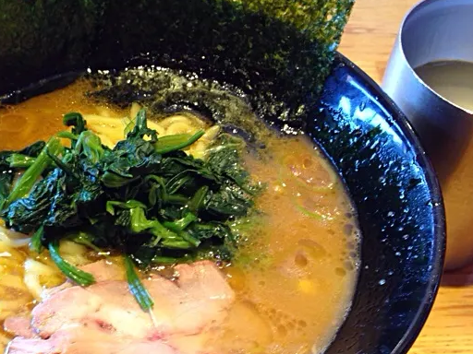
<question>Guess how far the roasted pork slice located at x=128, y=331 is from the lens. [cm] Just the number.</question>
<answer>33.3</answer>
